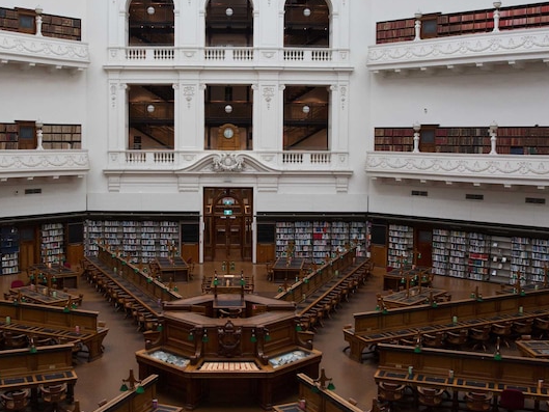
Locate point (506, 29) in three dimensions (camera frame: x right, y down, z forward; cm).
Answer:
(694, -530, 1985)

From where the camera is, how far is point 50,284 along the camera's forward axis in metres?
16.5

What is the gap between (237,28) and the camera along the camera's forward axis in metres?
26.7

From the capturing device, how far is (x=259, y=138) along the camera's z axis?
2230 centimetres

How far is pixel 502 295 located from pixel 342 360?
450cm

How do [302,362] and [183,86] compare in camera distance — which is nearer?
[302,362]

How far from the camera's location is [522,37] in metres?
19.0

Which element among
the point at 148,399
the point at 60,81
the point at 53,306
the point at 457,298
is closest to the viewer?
the point at 148,399

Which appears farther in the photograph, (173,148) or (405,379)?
(173,148)

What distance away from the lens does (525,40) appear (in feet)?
62.1

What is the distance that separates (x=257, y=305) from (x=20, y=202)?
36.5 ft

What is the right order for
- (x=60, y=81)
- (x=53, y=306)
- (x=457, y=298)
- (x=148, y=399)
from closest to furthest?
(x=148, y=399), (x=53, y=306), (x=457, y=298), (x=60, y=81)

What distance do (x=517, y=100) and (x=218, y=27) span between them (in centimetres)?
1236

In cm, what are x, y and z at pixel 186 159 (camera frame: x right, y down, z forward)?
(-302, -160, 2186)

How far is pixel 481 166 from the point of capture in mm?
19515

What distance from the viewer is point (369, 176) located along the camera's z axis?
2264 centimetres

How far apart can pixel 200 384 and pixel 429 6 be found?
15.5 m

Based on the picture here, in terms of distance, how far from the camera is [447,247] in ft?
69.6

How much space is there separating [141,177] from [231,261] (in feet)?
13.8

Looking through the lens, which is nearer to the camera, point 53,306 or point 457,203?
point 53,306

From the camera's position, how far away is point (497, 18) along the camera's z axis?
1976 centimetres

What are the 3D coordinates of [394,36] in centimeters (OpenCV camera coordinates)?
(402, -570, 2197)

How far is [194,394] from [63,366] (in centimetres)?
233
